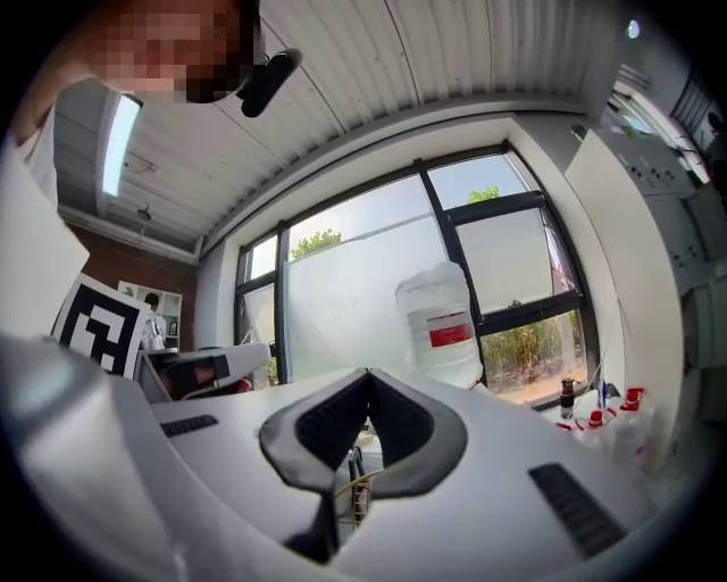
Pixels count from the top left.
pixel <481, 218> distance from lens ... 1087 mm
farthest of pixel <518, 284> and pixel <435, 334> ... pixel <518, 284>
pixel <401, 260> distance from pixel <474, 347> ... 872 mm
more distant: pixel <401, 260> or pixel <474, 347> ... pixel <401, 260>
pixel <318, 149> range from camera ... 1316 mm
